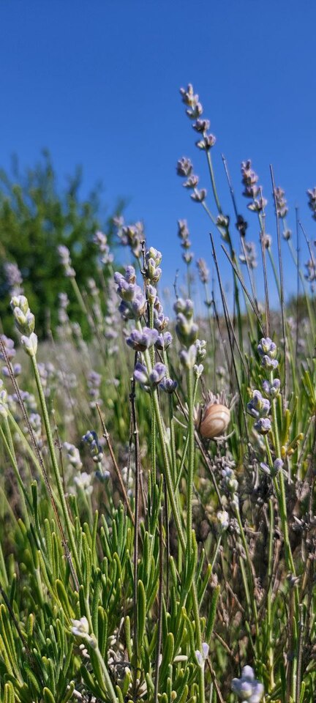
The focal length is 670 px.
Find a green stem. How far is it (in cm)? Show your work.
Location: (55, 466)
Edge pixels: (33, 356), (79, 578)
Size in pixels = sqrt((79 - 33)**2 + (578 - 356)**2) = 227 px
True size ~ 6.7 cm
Depth = focal length * true size / size in pixels = 670 * 6.7 / 227 = 19.8 cm
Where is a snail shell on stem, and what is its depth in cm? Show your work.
Location: (214, 415)
Edge pixels: (205, 439), (222, 392)
Size in pixels = sqrt((222 - 205)**2 + (439 - 392)**2) = 50 px
True size ~ 1.8 cm
Depth = focal length * true size / size in pixels = 670 * 1.8 / 50 = 24.1 cm
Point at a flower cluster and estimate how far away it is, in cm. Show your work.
Location: (197, 116)
Edge pixels: (187, 86), (209, 149)
Size in pixels = sqrt((209 - 187)**2 + (149 - 86)**2) = 67 px
True size ~ 3.4 cm
Depth = focal length * true size / size in pixels = 670 * 3.4 / 67 = 34.0 cm
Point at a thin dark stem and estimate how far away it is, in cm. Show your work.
Location: (281, 283)
Edge pixels: (270, 164), (285, 397)
Size in pixels = sqrt((285 - 270)**2 + (397 - 164)**2) = 233 px
True size ~ 9.8 cm
Depth = focal length * true size / size in pixels = 670 * 9.8 / 233 = 28.2 cm
